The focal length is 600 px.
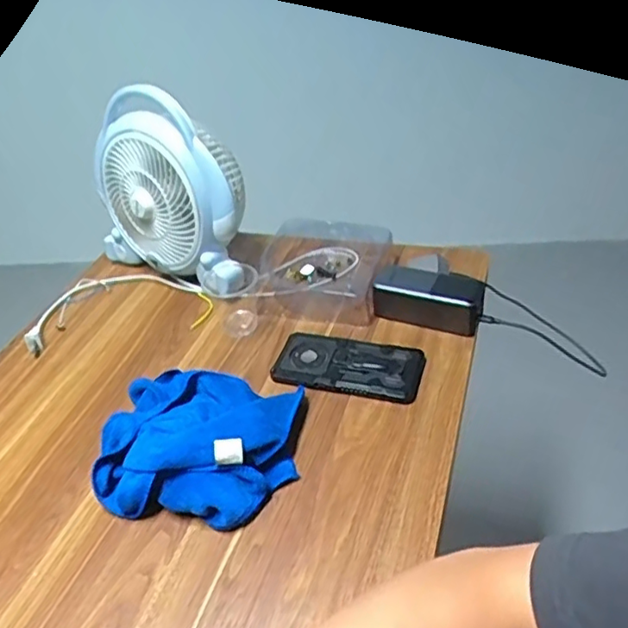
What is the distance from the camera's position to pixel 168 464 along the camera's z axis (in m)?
0.56

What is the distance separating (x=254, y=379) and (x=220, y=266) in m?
0.19

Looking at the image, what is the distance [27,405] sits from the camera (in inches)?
28.79

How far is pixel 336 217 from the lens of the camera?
0.94 metres

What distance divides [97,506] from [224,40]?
1022 millimetres

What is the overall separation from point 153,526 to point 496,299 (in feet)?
1.82

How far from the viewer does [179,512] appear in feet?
1.84

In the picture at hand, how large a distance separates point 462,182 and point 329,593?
1.364 feet

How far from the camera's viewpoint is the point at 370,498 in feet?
1.86

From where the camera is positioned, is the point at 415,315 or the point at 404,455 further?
the point at 415,315

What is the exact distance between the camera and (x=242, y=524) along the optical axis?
55.3 centimetres

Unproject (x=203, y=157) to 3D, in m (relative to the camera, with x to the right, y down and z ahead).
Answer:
(-0.145, -0.205, 0.788)

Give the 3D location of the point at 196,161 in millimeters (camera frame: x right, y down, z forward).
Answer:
(-155, -200, 792)

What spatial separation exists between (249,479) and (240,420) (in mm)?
58

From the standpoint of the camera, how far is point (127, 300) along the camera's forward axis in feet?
2.93

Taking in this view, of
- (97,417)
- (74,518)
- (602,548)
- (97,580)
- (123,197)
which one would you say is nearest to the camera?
(602,548)

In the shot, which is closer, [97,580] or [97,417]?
[97,580]

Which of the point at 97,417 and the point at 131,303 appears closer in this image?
the point at 97,417

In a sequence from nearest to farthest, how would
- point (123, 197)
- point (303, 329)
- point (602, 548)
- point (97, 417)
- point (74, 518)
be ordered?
1. point (602, 548)
2. point (74, 518)
3. point (97, 417)
4. point (303, 329)
5. point (123, 197)

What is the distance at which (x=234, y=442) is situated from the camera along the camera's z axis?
0.56m

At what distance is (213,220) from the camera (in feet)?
2.66

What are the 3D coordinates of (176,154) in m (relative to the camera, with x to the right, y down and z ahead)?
(-0.183, -0.211, 0.799)

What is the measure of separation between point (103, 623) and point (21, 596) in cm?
8.5
